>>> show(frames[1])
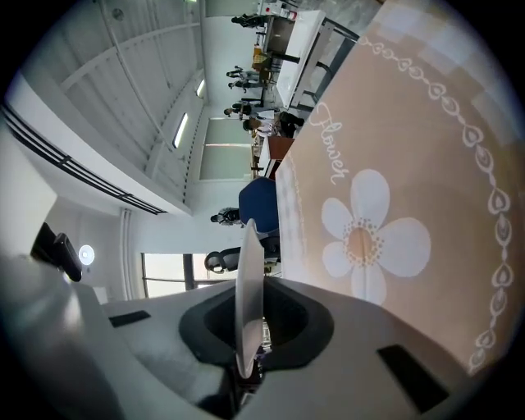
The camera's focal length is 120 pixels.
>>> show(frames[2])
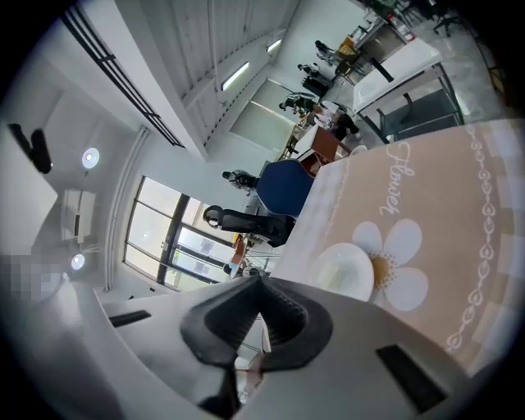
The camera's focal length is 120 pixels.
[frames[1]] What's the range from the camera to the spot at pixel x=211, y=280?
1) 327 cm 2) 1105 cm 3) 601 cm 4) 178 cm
1)
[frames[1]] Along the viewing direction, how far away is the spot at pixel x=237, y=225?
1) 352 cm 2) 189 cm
1)
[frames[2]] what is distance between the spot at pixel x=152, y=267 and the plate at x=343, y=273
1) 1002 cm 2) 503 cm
2)
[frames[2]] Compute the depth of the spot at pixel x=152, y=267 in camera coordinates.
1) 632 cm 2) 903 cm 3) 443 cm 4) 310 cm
4)
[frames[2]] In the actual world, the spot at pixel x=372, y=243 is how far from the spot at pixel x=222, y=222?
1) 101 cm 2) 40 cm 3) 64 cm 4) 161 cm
1)
